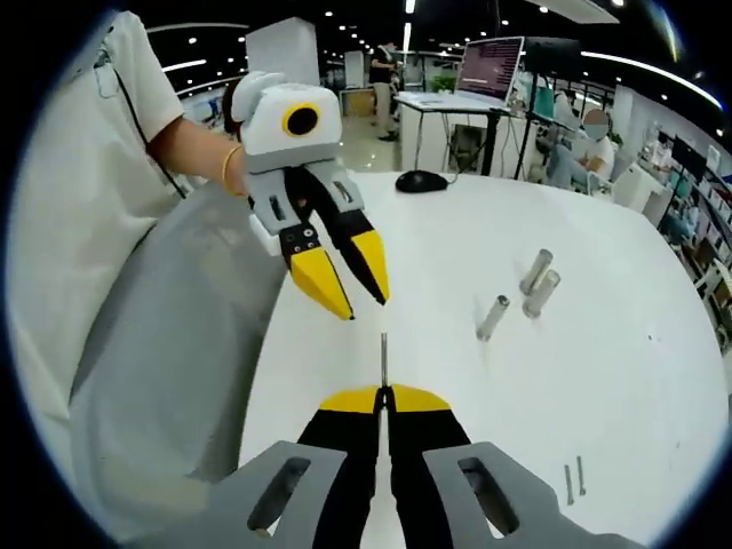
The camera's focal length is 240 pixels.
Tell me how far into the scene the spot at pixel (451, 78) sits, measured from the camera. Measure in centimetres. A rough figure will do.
226 centimetres
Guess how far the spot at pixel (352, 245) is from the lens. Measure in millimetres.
155 millimetres
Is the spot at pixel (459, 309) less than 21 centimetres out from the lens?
no
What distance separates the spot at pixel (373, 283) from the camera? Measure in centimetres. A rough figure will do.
15 centimetres
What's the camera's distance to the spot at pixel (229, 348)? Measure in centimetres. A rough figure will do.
23 centimetres
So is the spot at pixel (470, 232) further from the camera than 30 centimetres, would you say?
yes
